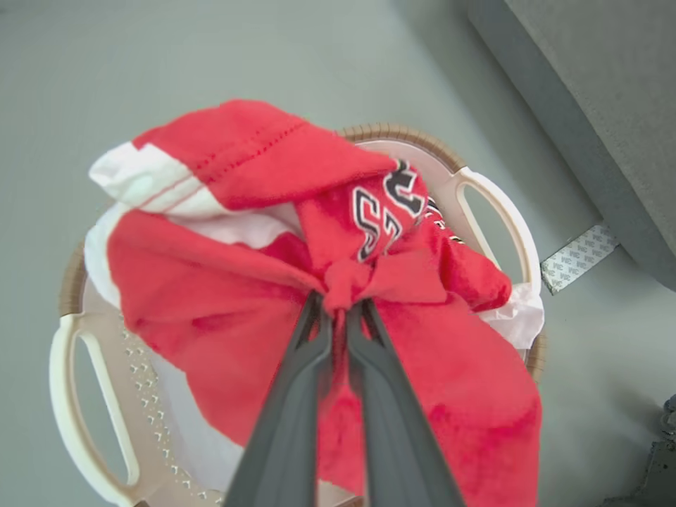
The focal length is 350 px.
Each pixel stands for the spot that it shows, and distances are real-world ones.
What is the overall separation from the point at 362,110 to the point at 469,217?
9.60 inches

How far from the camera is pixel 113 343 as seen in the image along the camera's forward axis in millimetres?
233

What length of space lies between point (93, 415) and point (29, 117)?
33.9 centimetres

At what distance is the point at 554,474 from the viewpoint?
0.363m

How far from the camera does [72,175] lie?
0.370 metres

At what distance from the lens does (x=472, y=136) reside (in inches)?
18.10

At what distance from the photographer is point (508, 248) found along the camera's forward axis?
1.394ft

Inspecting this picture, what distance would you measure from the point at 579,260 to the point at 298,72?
0.433 meters

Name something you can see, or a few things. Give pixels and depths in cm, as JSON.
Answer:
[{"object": "white basket", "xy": [62, 402], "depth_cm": 17.6}, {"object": "patterned strip", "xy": [578, 256], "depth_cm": 43.6}]

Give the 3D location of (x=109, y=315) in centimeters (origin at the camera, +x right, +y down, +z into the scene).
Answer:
(-16.2, 4.4, 23.6)

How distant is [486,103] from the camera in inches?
18.78

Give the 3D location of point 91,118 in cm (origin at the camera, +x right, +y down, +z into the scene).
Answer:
(-28.5, -15.6, 38.9)

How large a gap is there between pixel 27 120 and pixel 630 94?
2.048 ft

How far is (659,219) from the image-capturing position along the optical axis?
1.095ft

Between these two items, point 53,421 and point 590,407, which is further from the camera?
point 590,407

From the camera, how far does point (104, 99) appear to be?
39.7cm

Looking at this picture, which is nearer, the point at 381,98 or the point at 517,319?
the point at 517,319

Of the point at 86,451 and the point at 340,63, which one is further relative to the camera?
the point at 340,63
